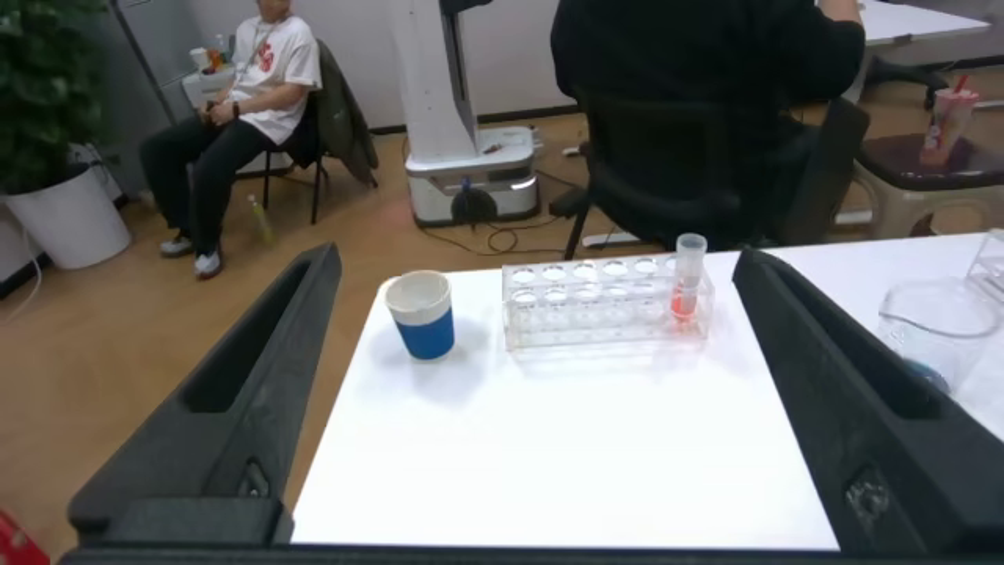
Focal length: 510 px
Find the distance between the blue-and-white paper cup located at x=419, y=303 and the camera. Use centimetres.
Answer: 61.0 centimetres
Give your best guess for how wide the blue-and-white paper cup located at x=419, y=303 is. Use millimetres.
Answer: 63 millimetres
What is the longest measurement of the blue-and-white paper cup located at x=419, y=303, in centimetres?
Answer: 10.5 centimetres
